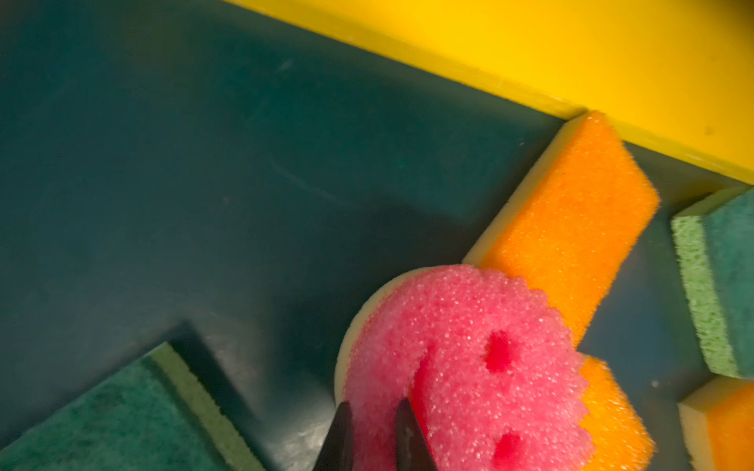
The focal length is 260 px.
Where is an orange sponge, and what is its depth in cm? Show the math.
Location: (561, 236)
Edge pixels: (523, 181), (625, 257)
Size in pixels = √((625 − 523)² + (257 − 181)²) = 127 px
Actual size ≈ 7.2 cm
Depth = focal length × actual size ÷ size in pixels = 260 × 7.2 ÷ 127 = 14.7 cm
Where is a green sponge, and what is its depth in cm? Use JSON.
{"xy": [147, 422], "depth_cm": 8.9}
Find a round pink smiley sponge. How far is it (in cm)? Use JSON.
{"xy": [459, 340], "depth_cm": 8.9}
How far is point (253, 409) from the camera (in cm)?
11.5
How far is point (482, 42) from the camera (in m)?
0.141
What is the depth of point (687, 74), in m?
0.185
